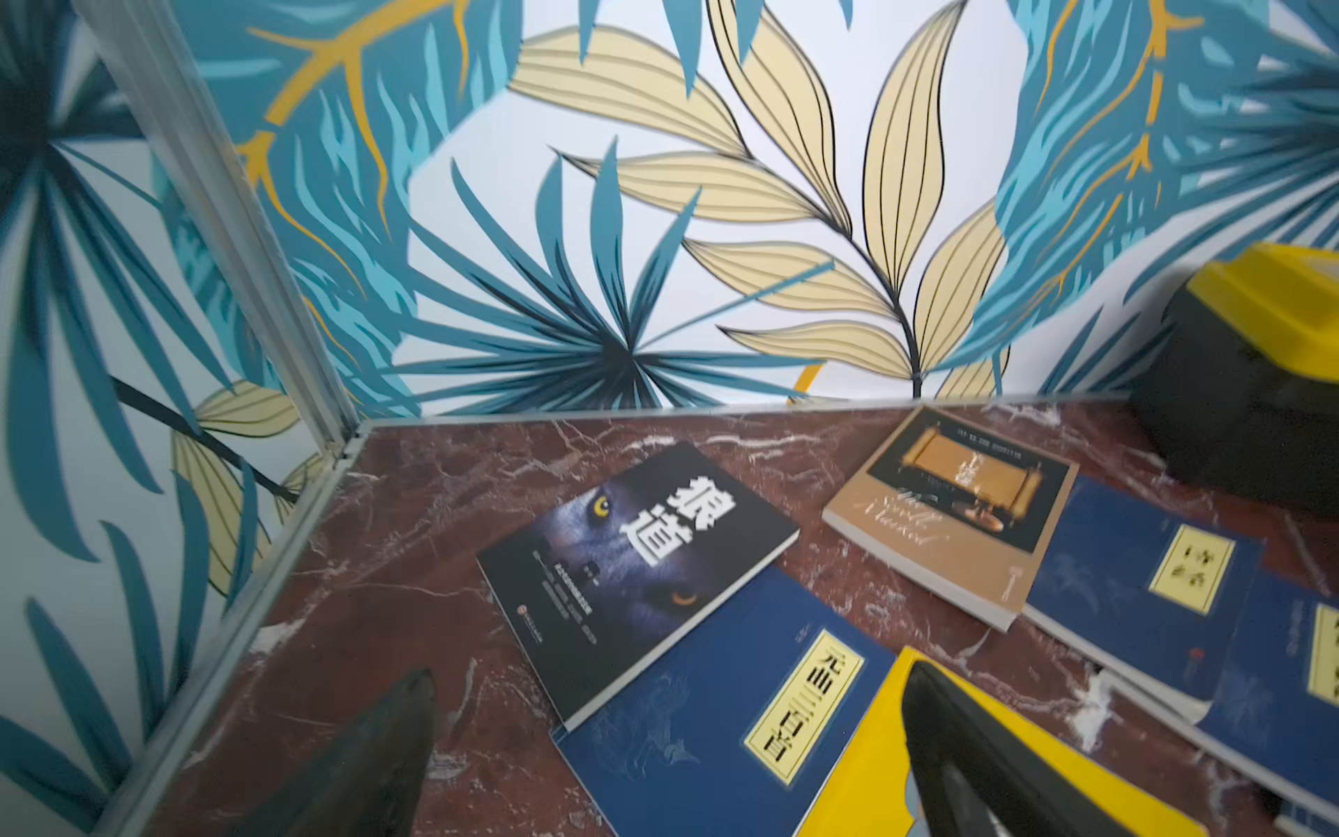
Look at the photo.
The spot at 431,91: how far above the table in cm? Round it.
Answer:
Its height is 27 centimeters.
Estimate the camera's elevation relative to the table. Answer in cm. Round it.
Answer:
The camera is at 32 centimeters.
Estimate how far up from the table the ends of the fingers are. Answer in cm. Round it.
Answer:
I'd estimate 22 centimeters.
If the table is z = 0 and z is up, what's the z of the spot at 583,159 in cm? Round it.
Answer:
Its height is 23 centimeters.
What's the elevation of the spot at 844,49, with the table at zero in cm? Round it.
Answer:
Its height is 30 centimeters.
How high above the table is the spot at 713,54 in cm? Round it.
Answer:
Its height is 30 centimeters.
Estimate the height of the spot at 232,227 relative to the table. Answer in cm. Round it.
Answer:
Its height is 18 centimeters.
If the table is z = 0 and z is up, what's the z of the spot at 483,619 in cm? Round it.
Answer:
Its height is 0 centimeters.
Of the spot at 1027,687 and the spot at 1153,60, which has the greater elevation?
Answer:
The spot at 1153,60 is higher.
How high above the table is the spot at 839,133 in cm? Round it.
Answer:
Its height is 25 centimeters.
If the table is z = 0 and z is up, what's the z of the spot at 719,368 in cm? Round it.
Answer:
Its height is 3 centimeters.
